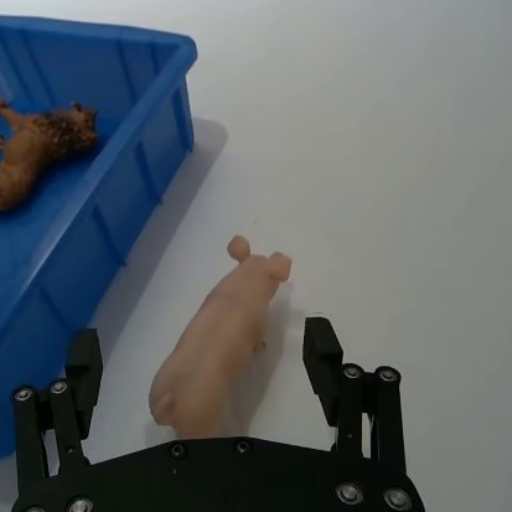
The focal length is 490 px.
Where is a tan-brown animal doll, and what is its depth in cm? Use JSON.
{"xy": [216, 350], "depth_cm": 18.5}
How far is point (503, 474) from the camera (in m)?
0.19
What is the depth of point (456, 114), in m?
0.31
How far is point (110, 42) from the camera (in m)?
0.29
